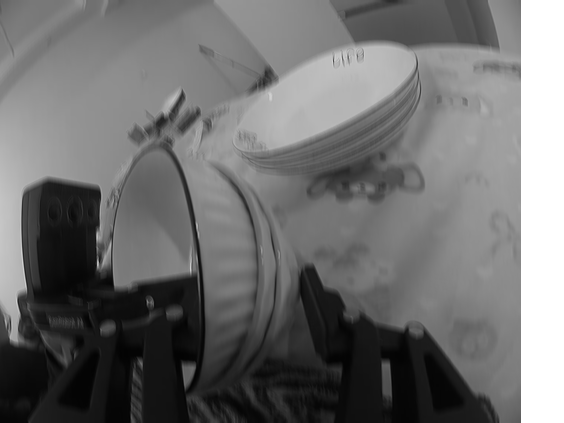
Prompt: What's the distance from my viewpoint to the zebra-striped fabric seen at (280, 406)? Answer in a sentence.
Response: The zebra-striped fabric seen at (280, 406) lies at roughly 3.0 inches from the camera.

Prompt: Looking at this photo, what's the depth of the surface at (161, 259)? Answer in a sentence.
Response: The distance from the camera to the surface at (161, 259) is 5.8 inches.

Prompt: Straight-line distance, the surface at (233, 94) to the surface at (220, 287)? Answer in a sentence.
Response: The distance of the surface at (233, 94) from the surface at (220, 287) is about 131.0 inches.

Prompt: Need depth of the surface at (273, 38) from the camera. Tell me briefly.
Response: The scene depth at the surface at (273, 38) is 56.2 inches.

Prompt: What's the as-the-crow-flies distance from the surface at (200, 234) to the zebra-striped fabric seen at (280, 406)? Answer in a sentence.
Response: The distance separating the surface at (200, 234) and the zebra-striped fabric seen at (280, 406) is roughly 3.5 inches.

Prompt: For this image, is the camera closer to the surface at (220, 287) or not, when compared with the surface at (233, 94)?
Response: Yes.

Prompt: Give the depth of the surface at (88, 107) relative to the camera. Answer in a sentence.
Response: The distance from the camera to the surface at (88, 107) is 67.2 inches.

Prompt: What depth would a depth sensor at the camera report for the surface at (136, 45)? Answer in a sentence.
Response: The surface at (136, 45) appears at a camera distance of 73.8 inches.

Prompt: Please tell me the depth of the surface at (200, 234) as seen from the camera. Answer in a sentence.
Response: The distance from the camera to the surface at (200, 234) is 2.6 inches.

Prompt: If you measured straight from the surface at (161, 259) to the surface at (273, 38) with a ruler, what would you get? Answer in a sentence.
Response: Measured point to point, the surface at (161, 259) and the surface at (273, 38) are 75.4 inches apart.

